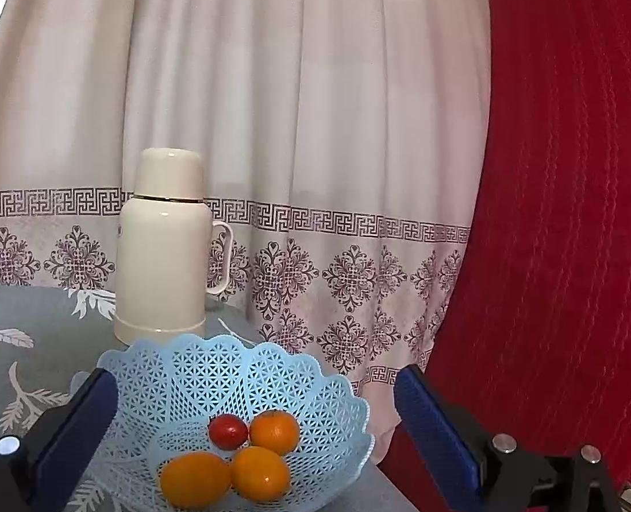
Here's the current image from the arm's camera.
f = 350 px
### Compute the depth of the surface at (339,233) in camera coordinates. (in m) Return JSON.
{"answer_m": 0.794}

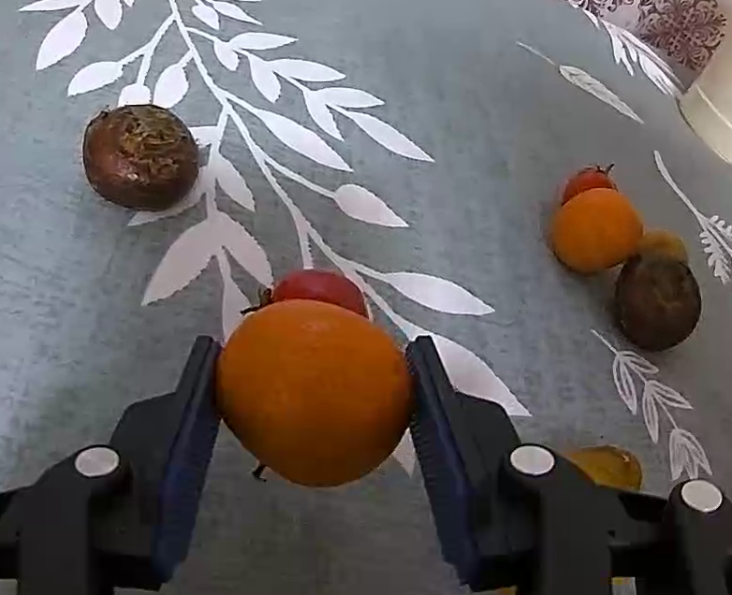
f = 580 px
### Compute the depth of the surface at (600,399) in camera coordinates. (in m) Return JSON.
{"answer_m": 0.198}

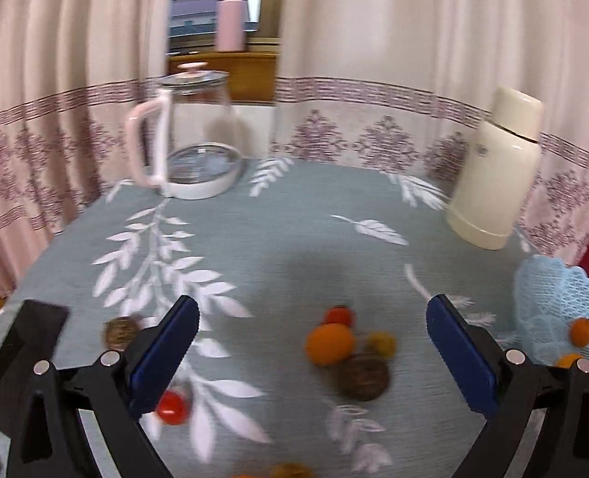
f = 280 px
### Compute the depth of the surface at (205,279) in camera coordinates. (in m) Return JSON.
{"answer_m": 0.295}

